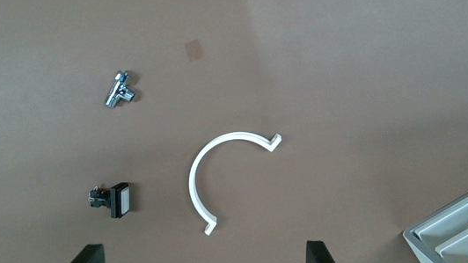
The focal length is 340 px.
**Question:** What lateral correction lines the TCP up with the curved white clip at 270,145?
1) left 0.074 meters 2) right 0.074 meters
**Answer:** 2

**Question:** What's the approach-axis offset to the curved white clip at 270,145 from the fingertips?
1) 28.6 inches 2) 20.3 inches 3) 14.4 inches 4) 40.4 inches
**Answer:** 3

